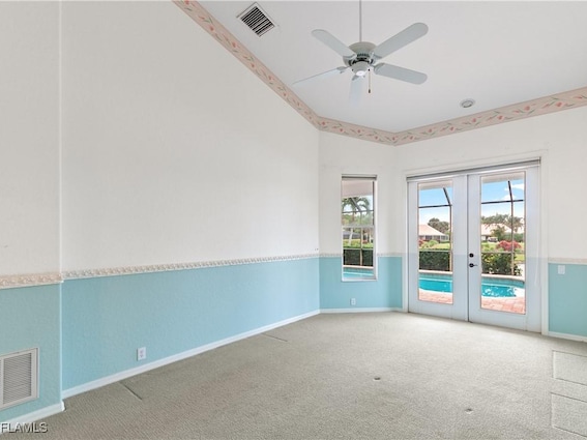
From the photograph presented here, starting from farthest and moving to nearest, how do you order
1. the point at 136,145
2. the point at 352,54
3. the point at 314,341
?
the point at 314,341, the point at 136,145, the point at 352,54

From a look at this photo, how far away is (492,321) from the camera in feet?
15.1

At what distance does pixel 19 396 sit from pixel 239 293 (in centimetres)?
214

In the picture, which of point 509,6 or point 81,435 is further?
point 509,6

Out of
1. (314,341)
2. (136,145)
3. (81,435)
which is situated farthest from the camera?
(314,341)

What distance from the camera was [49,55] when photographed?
2.42 meters

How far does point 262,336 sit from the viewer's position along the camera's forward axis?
162 inches

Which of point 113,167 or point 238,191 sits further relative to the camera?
point 238,191

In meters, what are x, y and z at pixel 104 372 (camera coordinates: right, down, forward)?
(-1.62, 1.31, 2.81)

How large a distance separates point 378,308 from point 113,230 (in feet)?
14.0

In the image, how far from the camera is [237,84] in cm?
403

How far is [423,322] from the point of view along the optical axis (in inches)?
188

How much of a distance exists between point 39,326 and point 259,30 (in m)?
3.49

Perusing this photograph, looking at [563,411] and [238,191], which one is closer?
[563,411]

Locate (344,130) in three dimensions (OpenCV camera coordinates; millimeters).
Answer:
(888, -1544, 5497)

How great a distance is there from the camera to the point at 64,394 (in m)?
2.59

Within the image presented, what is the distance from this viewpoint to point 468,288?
483 centimetres

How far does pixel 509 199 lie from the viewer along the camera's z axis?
448cm

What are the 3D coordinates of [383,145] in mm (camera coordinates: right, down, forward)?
(1619, -1333, 5635)

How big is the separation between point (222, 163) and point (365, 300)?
11.1 ft

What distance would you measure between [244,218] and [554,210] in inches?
161

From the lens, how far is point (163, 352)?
10.6 ft

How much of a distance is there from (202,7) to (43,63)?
6.02ft
